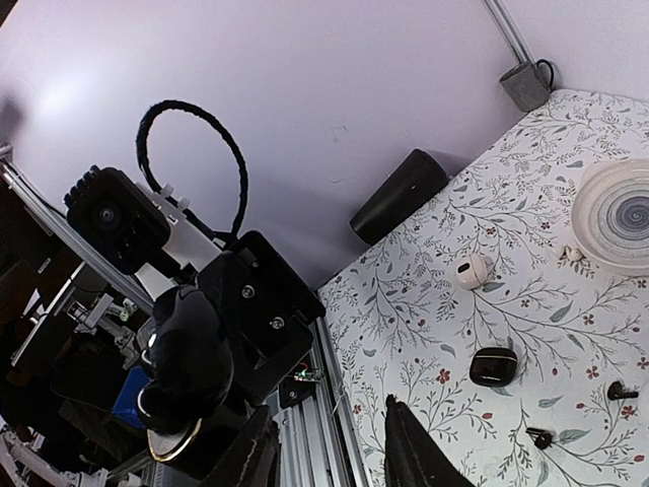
depth reading for point (91, 376) (cm): 161.8
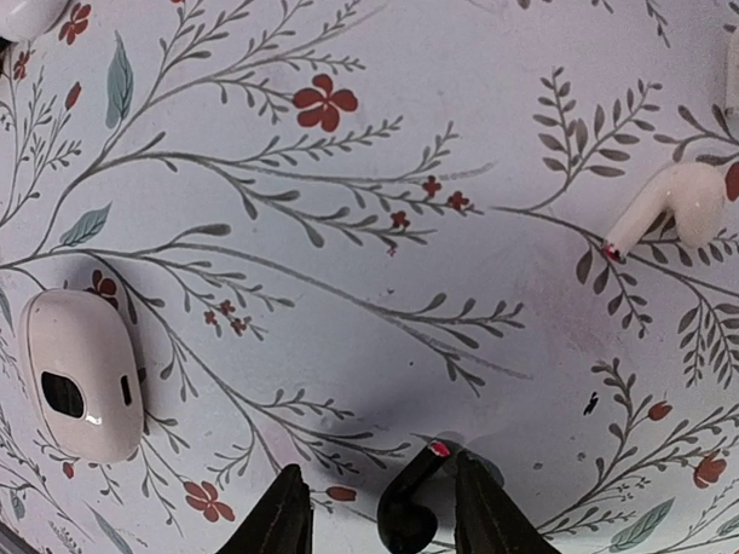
depth reading for point (48, 394) (cm): 9.1
